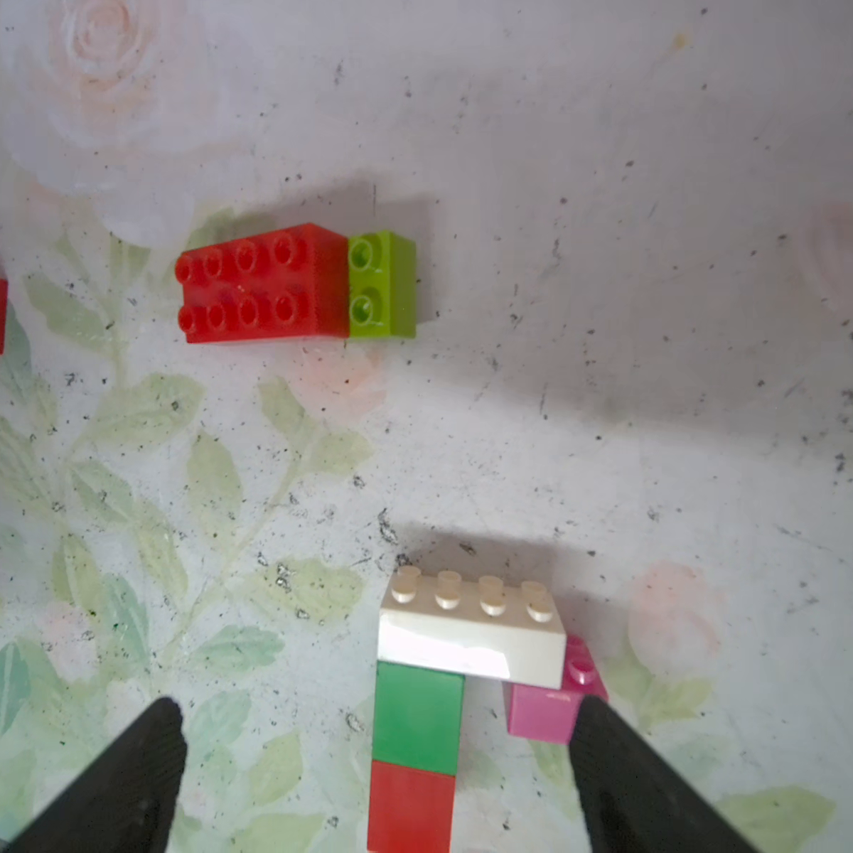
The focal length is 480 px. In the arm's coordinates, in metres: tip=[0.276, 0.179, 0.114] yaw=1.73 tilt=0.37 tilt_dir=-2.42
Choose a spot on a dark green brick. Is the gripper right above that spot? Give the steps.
Dark green brick: pixel (417, 716)
Going straight down, the gripper lands at: (430, 537)
Gap right in the picture ≈ -0.001 m
Gap up in the picture ≈ -0.054 m
Picture right, in the arm's axes = (cos(yaw), sin(yaw)) = (cos(1.73), sin(1.73)) = (-0.159, 0.987)
Picture up, in the arm's axes = (-sin(yaw), cos(yaw)) = (-0.987, -0.159)
Move = gap right × picture right + gap up × picture up = -0.001 × (-0.159, 0.987) + (-0.054) × (-0.987, -0.159) = (0.053, 0.008) m
Goal = tip + move = (0.276, 0.179) + (0.053, 0.008) = (0.329, 0.187) m
Distance to move = √(0.053² + 0.008²) = 0.054 m
Lined up (within 0.02 m)? 0.054 ≥ 0.02, so no
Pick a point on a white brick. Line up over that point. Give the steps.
White brick: pixel (470, 635)
Going straight down, the gripper lands at: (430, 537)
Gap right in the picture ≈ 0.017 m
Gap up in the picture ≈ -0.021 m
Picture right, in the arm's axes = (cos(yaw), sin(yaw)) = (cos(1.73), sin(1.73)) = (-0.159, 0.987)
Picture up, in the arm's axes = (-sin(yaw), cos(yaw)) = (-0.987, -0.159)
Move = gap right × picture right + gap up × picture up = 0.017 × (-0.159, 0.987) + (-0.021) × (-0.987, -0.159) = (0.018, 0.020) m
Goal = tip + move = (0.276, 0.179) + (0.018, 0.020) = (0.294, 0.199) m
Distance to move = √(0.018² + 0.020²) = 0.027 m
Lined up before moving (within 0.02 m)? 0.027 ≥ 0.02, so no
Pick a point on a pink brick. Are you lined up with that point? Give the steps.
Pink brick: pixel (540, 709)
Going straight down, the gripper lands at: (430, 537)
Gap right in the picture ≈ 0.042 m
Gap up in the picture ≈ -0.044 m
Picture right, in the arm's axes = (cos(yaw), sin(yaw)) = (cos(1.73), sin(1.73)) = (-0.159, 0.987)
Picture up, in the arm's axes = (-sin(yaw), cos(yaw)) = (-0.987, -0.159)
Move = gap right × picture right + gap up × picture up = 0.042 × (-0.159, 0.987) + (-0.044) × (-0.987, -0.159) = (0.037, 0.048) m
Goal = tip + move = (0.276, 0.179) + (0.037, 0.048) = (0.313, 0.227) m
Distance to move = √(0.037² + 0.048²) = 0.061 m
Lined up (within 0.02 m)? 0.061 ≥ 0.02, so no
